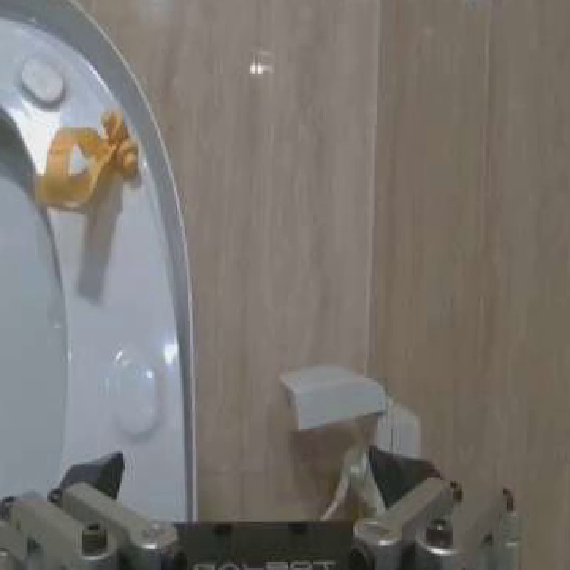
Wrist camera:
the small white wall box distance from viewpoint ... 24 inches
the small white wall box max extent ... 4 inches
